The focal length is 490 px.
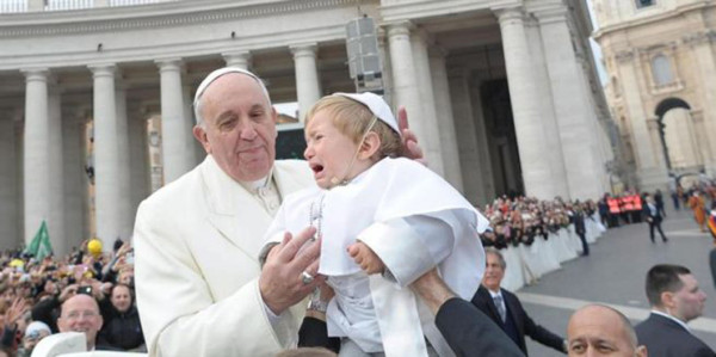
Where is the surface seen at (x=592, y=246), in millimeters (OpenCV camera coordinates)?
(9334, 2707, 19375)

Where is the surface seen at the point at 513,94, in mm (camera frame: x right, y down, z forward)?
(7238, -3883, 22625)

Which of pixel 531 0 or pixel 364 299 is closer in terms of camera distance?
pixel 364 299

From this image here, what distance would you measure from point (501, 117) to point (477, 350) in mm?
38079

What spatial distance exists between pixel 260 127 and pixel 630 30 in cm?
7204

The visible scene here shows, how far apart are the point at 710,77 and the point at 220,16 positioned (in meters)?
56.6

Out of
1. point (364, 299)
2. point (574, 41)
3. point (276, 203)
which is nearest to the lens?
point (364, 299)

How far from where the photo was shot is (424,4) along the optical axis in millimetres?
23688

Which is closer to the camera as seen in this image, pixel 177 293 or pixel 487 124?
pixel 177 293

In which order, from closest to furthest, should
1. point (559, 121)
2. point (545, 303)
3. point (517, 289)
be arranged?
point (545, 303) → point (517, 289) → point (559, 121)

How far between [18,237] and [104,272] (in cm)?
2499

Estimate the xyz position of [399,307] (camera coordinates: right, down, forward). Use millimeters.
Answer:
(125, 393, 1483)

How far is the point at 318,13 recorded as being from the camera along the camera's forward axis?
2575cm

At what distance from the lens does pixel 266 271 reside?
1593mm

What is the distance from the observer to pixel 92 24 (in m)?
25.8

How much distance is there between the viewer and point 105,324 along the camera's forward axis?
6.70 meters

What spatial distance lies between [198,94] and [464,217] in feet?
4.33

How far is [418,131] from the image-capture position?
22.8m

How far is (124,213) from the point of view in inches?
1074

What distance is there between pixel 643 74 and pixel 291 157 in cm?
6283

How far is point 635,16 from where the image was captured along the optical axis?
62344 millimetres

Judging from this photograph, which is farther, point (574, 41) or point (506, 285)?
point (574, 41)

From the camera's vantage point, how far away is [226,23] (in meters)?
26.1
